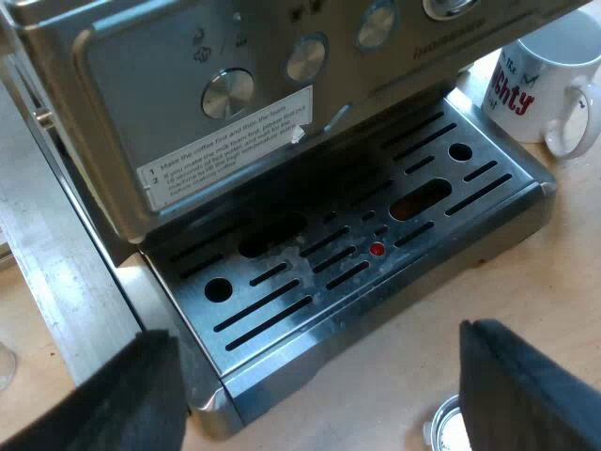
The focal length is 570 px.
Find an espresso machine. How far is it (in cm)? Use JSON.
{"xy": [295, 169], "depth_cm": 44.2}
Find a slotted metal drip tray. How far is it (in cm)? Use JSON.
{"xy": [251, 281], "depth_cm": 39.2}
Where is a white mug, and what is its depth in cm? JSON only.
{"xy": [543, 74], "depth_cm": 46.9}
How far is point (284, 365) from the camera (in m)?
0.37
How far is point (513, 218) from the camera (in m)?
0.43
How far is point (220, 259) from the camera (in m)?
0.40
